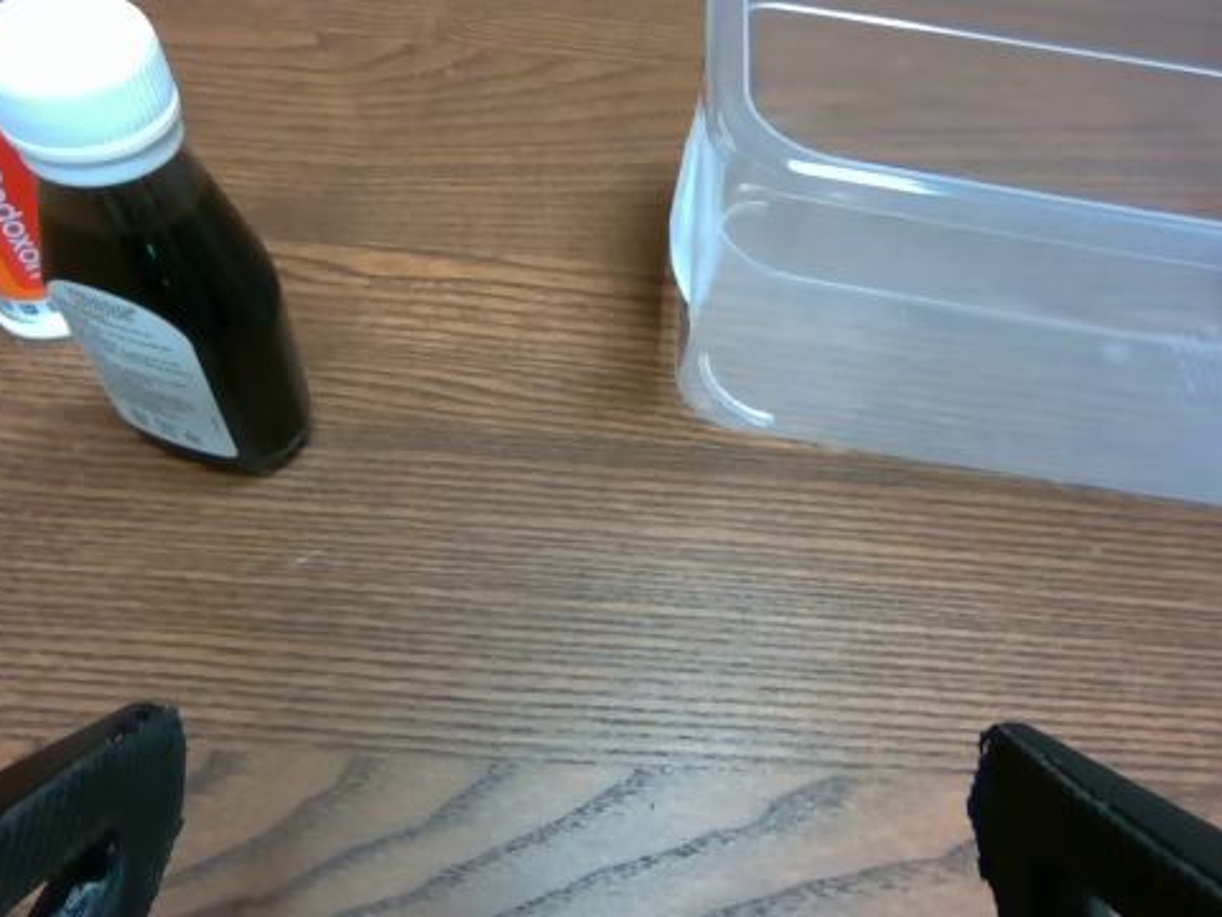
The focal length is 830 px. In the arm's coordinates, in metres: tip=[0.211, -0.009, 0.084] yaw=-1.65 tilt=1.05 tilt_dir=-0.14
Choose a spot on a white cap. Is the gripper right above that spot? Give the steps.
White cap: at (67, 59)
Going straight down, the gripper lands at: (522, 873)
Offset right in the picture ≈ -0.088 m
Offset up in the picture ≈ 0.105 m
Picture right, in the arm's axes = (cos(yaw), sin(yaw)) = (cos(-1.65), sin(-1.65)) = (-0.079, -0.997)
Picture up, in the arm's axes = (-sin(yaw), cos(yaw)) = (0.997, -0.079)
Move = offset right × picture right + offset up × picture up = -0.088 × (-0.079, -0.997) + 0.105 × (0.997, -0.079) = (0.112, 0.079) m
Goal = tip + move = (0.211, -0.009) + (0.112, 0.079) = (0.323, 0.070) m
Length of the move = √(0.112² + 0.079²) = 0.137 m
Lined up (within 0.02 m)? 0.137 ≥ 0.02, so no
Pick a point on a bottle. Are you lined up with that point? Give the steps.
Bottle: at (161, 278)
Going straight down, the gripper lands at: (522, 873)
Offset right in the picture ≈ -0.081 m
Offset up in the picture ≈ 0.096 m
Picture right, in the arm's axes = (cos(yaw), sin(yaw)) = (cos(-1.65), sin(-1.65)) = (-0.079, -0.997)
Picture up, in the arm's axes = (-sin(yaw), cos(yaw)) = (0.997, -0.079)
Move = offset right × picture right + offset up × picture up = -0.081 × (-0.079, -0.997) + 0.096 × (0.997, -0.079) = (0.102, 0.073) m
Goal = tip + move = (0.211, -0.009) + (0.102, 0.073) = (0.313, 0.064) m
Length of the move = √(0.102² + 0.073²) = 0.125 m
Lined up (within 0.02 m)? 0.125 ≥ 0.02, so no
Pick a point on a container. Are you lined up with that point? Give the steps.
Container: at (1006, 289)
Going straight down, the gripper lands at: (522, 873)
Offset right in the picture ≈ 0.102 m
Offset up in the picture ≈ 0.115 m
Picture right, in the arm's axes = (cos(yaw), sin(yaw)) = (cos(-1.65), sin(-1.65)) = (-0.079, -0.997)
Picture up, in the arm's axes = (-sin(yaw), cos(yaw)) = (0.997, -0.079)
Move = offset right × picture right + offset up × picture up = 0.102 × (-0.079, -0.997) + 0.115 × (0.997, -0.079) = (0.107, -0.111) m
Goal = tip + move = (0.211, -0.009) + (0.107, -0.111) = (0.318, -0.120) m
Length of the move = √(0.107² + (-0.111)²) = 0.154 m
Lined up (within 0.02 m)? 0.154 ≥ 0.02, so no
